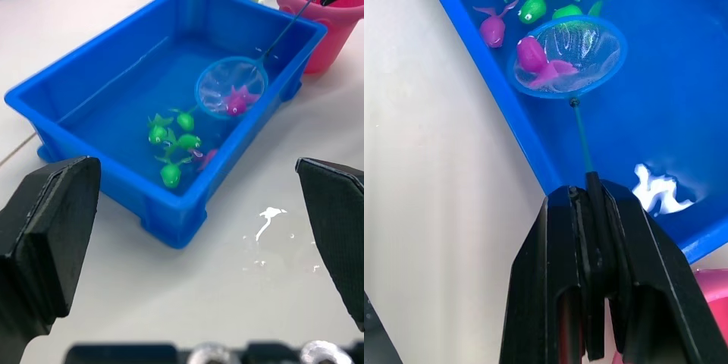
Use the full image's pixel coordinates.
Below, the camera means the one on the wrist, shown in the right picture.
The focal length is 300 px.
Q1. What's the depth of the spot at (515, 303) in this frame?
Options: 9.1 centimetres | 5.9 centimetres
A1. 5.9 centimetres

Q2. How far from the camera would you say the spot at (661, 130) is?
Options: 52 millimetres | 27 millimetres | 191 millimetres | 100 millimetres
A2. 191 millimetres

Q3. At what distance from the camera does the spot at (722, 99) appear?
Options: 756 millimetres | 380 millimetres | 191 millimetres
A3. 191 millimetres

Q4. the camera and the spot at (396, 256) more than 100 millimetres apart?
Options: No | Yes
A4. Yes

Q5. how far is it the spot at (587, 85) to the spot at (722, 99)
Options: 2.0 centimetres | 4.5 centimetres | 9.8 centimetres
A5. 9.8 centimetres

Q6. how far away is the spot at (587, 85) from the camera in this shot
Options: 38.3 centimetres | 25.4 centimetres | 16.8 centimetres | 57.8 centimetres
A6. 16.8 centimetres

